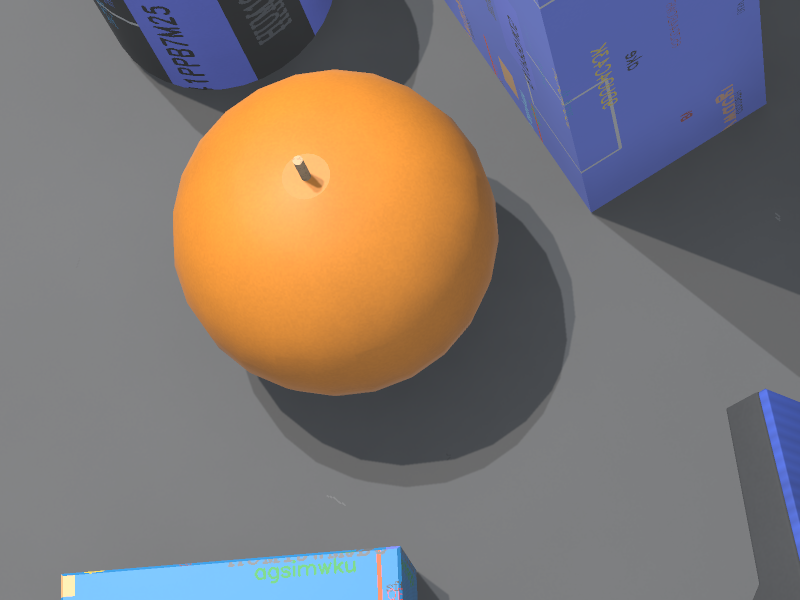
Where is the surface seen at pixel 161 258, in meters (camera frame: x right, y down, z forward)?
(-0.066, -0.012, 0.711)

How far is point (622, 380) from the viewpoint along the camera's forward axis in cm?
67.8

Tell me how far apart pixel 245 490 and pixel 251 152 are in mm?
101

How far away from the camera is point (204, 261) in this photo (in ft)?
2.091

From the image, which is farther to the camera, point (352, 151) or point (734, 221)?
point (734, 221)

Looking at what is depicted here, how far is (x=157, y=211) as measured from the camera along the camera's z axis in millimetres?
716

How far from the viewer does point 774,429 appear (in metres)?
0.503

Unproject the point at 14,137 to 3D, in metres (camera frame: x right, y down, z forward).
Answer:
(-0.110, -0.046, 0.731)

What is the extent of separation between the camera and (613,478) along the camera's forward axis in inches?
26.34

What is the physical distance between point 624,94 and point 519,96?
0.057 m

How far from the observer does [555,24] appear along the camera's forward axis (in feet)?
1.929

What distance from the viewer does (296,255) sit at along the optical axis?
2.047 ft

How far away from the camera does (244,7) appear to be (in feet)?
2.232

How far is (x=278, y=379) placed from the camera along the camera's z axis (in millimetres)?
650

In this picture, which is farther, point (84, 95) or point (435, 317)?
point (84, 95)

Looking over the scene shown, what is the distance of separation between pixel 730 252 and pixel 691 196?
19mm

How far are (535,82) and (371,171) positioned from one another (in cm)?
5.3

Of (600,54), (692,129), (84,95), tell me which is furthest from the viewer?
(84,95)

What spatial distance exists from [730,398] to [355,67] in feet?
0.472

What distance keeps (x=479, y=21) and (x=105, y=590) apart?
17.9 cm

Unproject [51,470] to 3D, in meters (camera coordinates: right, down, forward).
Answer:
(-0.095, 0.046, 0.695)

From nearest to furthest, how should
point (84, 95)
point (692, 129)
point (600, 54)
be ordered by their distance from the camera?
point (600, 54) → point (692, 129) → point (84, 95)
